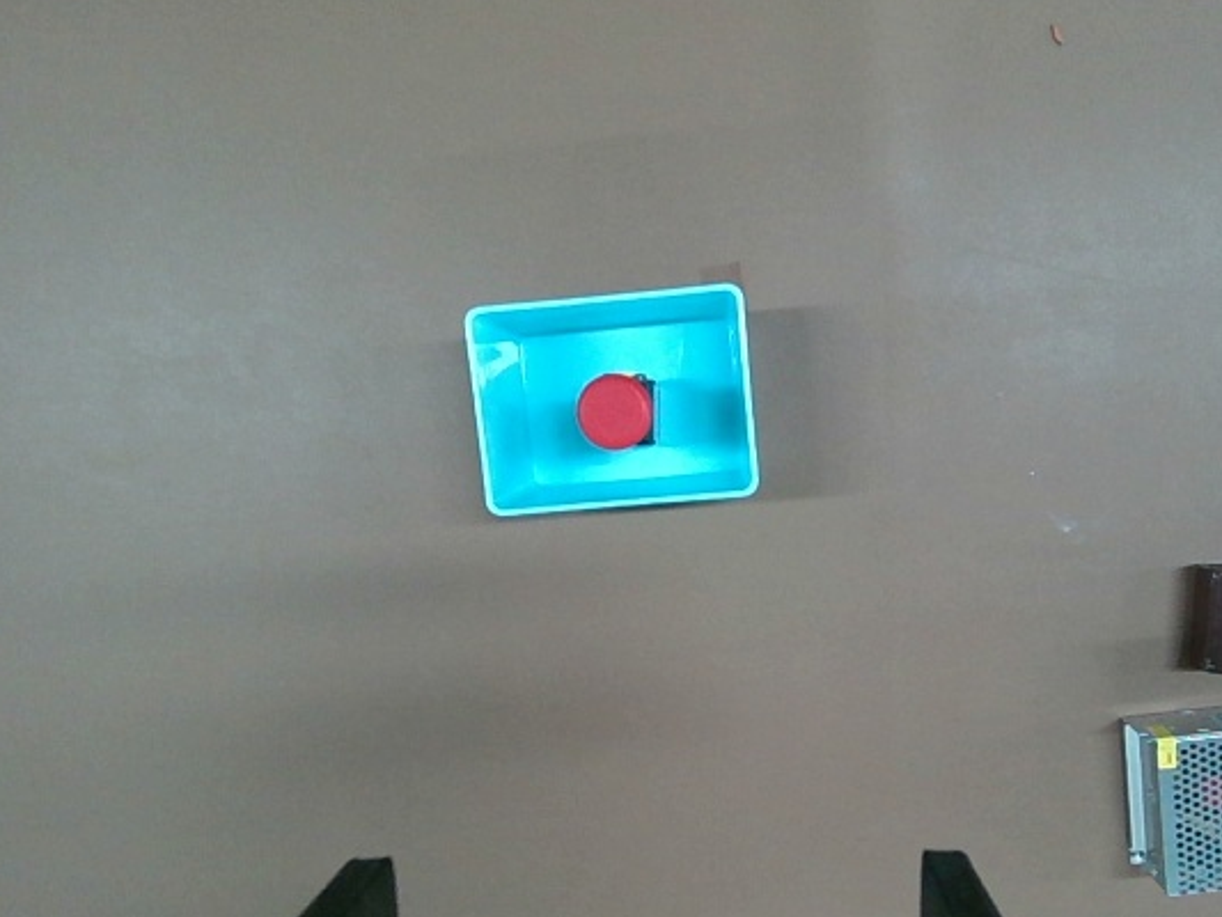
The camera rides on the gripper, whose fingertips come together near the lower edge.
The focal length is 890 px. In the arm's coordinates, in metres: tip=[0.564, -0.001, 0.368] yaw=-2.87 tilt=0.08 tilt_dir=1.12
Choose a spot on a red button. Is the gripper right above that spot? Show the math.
Red button: at (613, 413)
Spot straight below the gripper: (737, 548)
Offset right in the image ≈ -0.058 m
Offset up in the image ≈ 0.083 m
Image right, in the arm's axes = (cos(yaw), sin(yaw)) = (cos(-2.87), sin(-2.87)) = (-0.963, -0.268)
Image up, in the arm's axes = (-sin(yaw), cos(yaw)) = (0.268, -0.963)
Move = offset right * image right + offset up * image up = -0.058 * (-0.963, -0.268) + 0.083 * (0.268, -0.963) = (0.078, -0.064) m
Target = tip + move = (0.564, -0.001) + (0.078, -0.064) = (0.642, -0.065) m
Length of the move = sqrt(0.078^2 + (-0.064)^2) = 0.101 m
Lined up (within 0.02 m)? 0.101 >= 0.02, so no
